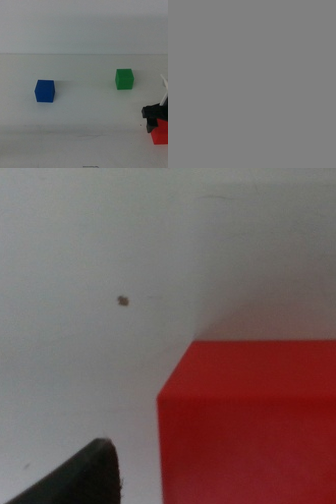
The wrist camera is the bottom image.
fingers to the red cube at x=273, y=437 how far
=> 24 mm
